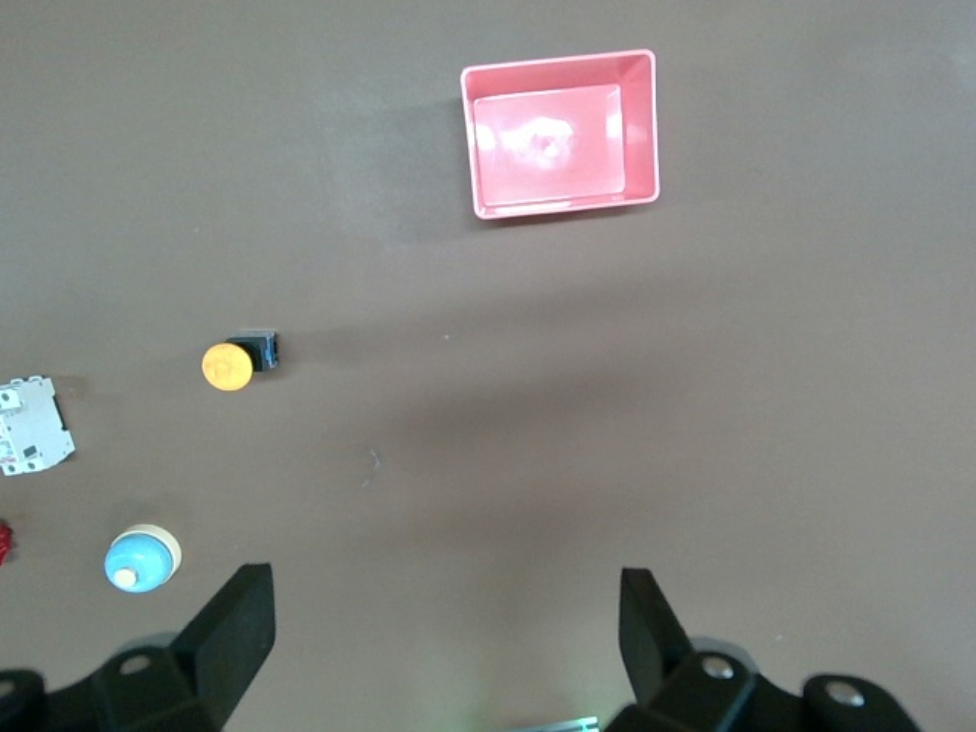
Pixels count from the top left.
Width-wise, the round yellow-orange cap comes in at 40 mm.
